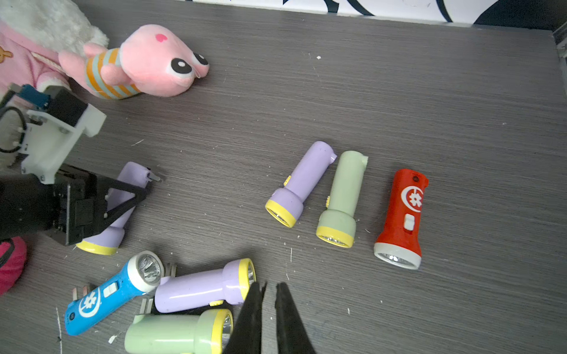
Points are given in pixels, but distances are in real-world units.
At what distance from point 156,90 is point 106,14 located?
35.8 centimetres

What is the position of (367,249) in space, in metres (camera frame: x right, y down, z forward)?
(0.127, 0.088, 0.266)

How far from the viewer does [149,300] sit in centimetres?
27.0

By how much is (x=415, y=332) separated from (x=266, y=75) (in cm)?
41.9

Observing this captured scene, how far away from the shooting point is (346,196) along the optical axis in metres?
0.253

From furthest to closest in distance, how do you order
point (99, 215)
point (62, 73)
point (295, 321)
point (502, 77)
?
1. point (62, 73)
2. point (502, 77)
3. point (99, 215)
4. point (295, 321)

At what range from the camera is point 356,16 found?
40.2 centimetres

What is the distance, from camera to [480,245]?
25.5 cm

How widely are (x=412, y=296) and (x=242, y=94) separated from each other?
0.381 meters

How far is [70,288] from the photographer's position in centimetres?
29.1

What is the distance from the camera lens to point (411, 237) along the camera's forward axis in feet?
0.746

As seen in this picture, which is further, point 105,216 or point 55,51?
point 55,51

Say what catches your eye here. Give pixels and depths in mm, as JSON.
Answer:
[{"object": "red flashlight", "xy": [403, 214], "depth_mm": 238}, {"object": "plug prong", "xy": [155, 177], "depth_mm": 318}]

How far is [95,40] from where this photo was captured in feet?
1.249

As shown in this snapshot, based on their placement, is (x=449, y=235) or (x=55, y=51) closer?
(x=449, y=235)

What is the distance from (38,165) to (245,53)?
1.140 ft

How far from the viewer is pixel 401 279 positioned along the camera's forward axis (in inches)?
9.92

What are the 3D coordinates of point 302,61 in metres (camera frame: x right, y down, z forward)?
(0.057, -0.207, 0.376)
